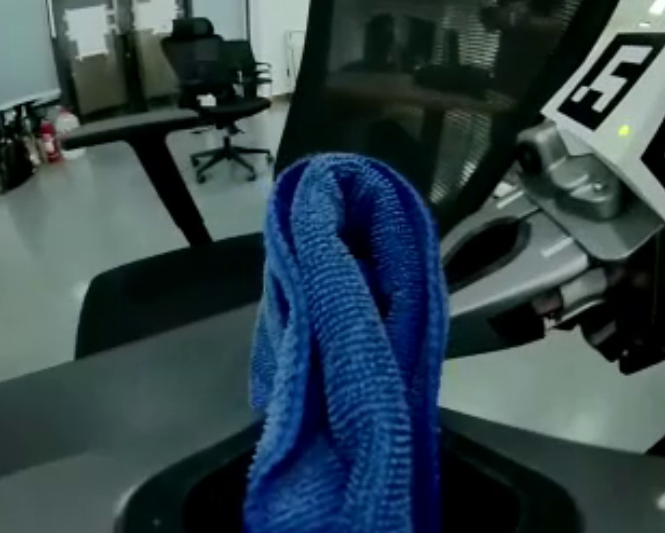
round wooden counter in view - no
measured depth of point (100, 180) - 2.21m
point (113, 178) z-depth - 2.24m
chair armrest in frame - yes
